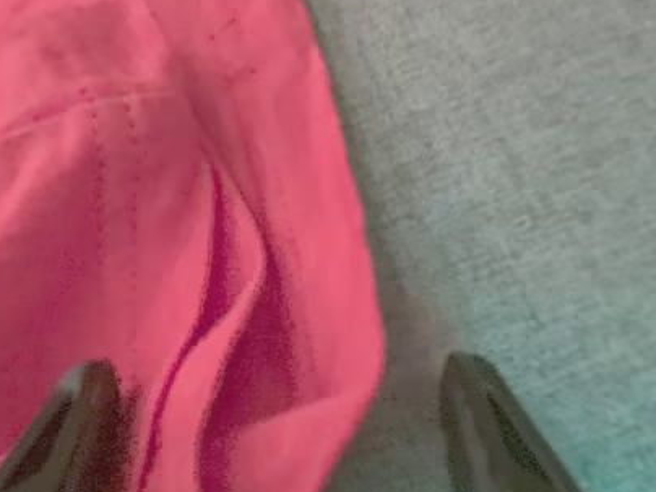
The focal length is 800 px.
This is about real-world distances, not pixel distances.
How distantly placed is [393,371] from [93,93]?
58mm

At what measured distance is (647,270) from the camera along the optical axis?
0.107 m

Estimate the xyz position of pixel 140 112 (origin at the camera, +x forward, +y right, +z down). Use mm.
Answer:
(114, -27, -19)

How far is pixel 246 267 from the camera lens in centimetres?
11.1

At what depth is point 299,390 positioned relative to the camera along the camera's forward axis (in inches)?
4.16

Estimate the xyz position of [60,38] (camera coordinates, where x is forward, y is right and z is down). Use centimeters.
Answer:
(12.3, -4.1, -3.2)

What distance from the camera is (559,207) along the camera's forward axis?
0.376ft

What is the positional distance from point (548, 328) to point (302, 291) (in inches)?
1.30

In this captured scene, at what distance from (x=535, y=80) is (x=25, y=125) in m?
0.076

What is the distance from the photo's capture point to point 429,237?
0.386 ft

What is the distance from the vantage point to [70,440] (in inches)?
3.53

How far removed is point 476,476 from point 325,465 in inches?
0.66

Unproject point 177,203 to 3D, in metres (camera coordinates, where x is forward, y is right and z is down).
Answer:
(0.114, -0.021, -0.006)

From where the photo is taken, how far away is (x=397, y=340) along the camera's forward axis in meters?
0.111

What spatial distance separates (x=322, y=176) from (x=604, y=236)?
0.040 m

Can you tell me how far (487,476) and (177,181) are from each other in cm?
5.9

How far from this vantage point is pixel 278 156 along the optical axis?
124mm

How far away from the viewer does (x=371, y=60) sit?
0.139 metres
